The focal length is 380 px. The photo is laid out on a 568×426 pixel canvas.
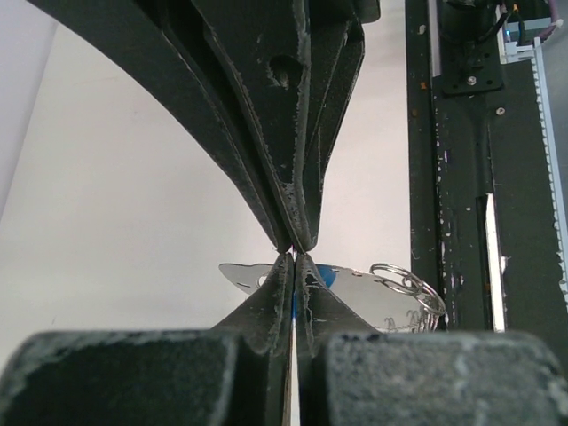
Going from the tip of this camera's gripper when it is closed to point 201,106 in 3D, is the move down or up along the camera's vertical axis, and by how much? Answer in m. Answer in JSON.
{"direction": "up", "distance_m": 0.045}

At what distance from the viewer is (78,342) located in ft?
0.114

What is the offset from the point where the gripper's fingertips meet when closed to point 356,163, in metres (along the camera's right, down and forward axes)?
(0.092, -0.084, 0.355)

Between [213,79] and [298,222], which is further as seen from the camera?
[298,222]

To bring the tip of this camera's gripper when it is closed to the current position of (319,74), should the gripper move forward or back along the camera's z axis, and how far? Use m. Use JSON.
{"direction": "back", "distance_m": 0.034}

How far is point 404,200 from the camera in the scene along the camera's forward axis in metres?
0.469

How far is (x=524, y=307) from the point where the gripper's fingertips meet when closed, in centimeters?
35.2

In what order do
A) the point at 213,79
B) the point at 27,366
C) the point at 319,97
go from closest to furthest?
the point at 27,366
the point at 213,79
the point at 319,97

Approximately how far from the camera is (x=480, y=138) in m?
0.452

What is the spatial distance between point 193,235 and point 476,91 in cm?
42.3

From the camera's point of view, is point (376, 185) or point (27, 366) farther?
point (376, 185)

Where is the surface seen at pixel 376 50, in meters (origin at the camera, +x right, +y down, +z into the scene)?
(0.134, -0.235, 0.544)

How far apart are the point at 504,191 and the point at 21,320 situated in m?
0.720

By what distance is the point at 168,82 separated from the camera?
0.089m

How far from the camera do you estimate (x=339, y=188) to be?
0.502 meters

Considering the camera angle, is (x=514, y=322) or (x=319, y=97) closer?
(x=319, y=97)

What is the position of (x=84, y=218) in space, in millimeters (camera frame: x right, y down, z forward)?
(-324, 9, 633)

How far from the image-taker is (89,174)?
2.163ft

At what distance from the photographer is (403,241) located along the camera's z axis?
0.454 metres

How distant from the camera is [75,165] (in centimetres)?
67.6

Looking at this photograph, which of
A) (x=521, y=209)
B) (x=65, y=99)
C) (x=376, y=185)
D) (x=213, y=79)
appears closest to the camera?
(x=213, y=79)

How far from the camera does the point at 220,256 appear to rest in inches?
20.88

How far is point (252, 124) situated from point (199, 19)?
0.089ft

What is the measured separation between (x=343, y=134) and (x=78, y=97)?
0.520 meters

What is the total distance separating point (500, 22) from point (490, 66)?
2.34 inches

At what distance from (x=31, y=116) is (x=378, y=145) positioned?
673 mm

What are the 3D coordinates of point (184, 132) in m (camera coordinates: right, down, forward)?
(-0.159, -0.128, 0.617)
